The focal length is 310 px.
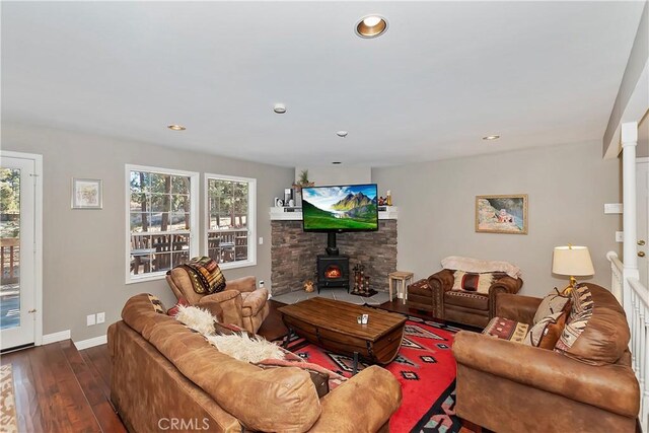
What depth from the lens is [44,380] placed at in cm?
260

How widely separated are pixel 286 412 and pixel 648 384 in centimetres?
229

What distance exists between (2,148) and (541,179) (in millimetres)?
6421

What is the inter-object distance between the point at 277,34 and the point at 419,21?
0.74m

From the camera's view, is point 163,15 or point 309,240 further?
point 309,240

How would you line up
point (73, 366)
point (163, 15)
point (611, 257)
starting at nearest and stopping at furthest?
point (163, 15)
point (73, 366)
point (611, 257)

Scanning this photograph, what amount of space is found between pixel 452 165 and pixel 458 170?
0.14 m

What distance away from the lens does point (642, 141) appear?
355 centimetres

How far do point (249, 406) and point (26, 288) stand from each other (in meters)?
3.50

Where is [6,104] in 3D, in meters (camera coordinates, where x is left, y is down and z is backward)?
(2.73, -0.96, -2.65)

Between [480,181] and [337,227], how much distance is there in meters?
2.52

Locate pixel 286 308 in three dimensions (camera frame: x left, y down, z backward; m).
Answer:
(0.44, 1.07, -3.57)

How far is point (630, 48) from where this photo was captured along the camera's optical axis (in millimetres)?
1814

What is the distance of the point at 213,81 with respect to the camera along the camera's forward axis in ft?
7.37

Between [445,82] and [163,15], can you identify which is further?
[445,82]

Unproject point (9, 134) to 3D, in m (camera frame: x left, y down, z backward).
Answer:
(3.18, -0.83, -3.12)

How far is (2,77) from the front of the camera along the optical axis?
2143 millimetres

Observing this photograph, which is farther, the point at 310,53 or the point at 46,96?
the point at 46,96

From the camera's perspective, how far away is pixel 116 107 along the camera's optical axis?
9.07ft

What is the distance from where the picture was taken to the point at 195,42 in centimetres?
173

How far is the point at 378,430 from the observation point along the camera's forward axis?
1.51 m

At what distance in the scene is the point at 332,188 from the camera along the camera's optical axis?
18.7 ft

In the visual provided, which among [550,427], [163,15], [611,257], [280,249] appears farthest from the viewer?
[280,249]
